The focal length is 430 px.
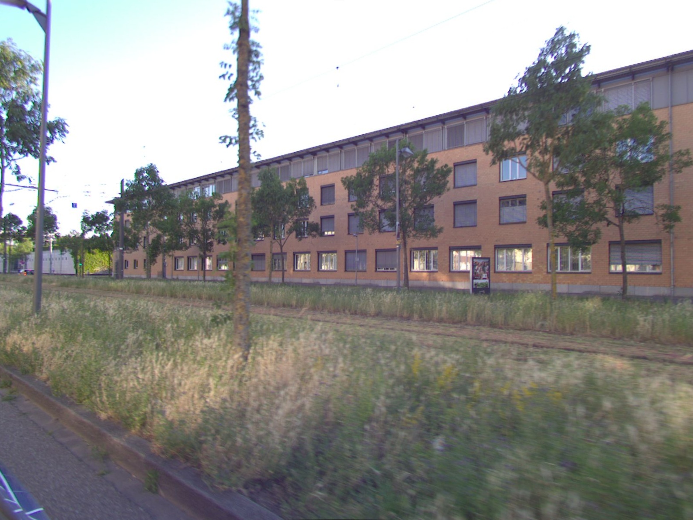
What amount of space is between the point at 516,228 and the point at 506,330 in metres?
22.6

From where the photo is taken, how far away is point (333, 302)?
1545cm

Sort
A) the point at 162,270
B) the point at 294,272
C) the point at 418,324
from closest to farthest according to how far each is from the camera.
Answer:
the point at 418,324, the point at 294,272, the point at 162,270

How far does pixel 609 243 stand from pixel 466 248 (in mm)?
9702

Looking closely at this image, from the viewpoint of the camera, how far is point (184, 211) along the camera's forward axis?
4464 centimetres

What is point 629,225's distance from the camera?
941 inches

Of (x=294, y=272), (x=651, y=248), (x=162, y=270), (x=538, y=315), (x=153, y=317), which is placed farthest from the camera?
(x=162, y=270)

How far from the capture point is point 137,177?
96.1 ft

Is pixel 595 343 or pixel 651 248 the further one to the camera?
pixel 651 248

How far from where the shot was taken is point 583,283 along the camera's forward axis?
28.8 metres

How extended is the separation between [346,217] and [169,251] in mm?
26092

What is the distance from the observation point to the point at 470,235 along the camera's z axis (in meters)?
34.1

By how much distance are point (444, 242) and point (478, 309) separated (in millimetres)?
23945

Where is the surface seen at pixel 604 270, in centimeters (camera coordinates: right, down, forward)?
(1667, 67, 2807)

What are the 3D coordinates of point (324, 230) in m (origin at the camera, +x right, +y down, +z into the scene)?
(-2.27, -2.93, 44.72)

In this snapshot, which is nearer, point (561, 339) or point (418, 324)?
point (561, 339)

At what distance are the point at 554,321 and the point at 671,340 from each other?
9.37 ft

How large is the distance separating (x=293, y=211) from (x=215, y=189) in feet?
129

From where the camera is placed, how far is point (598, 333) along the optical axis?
1011cm

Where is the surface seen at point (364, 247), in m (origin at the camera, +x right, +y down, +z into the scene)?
(1.74, -1.12, 40.85)

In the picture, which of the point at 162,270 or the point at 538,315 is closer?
the point at 538,315

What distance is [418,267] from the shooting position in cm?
3740

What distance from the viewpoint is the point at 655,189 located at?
26.4m
